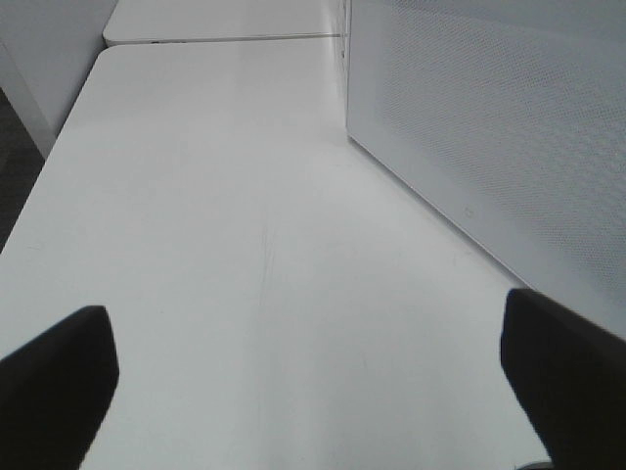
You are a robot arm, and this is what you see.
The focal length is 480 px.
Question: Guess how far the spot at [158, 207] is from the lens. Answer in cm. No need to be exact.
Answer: Roughly 49 cm.

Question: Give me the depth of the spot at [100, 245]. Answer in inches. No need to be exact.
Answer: Roughly 18 in.

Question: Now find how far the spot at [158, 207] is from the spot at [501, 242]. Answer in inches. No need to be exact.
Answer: Roughly 13 in.

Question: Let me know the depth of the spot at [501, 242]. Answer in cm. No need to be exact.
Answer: Roughly 41 cm.

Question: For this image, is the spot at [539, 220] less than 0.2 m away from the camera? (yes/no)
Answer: No.

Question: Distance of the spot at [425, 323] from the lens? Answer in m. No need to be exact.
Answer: Roughly 0.40 m.

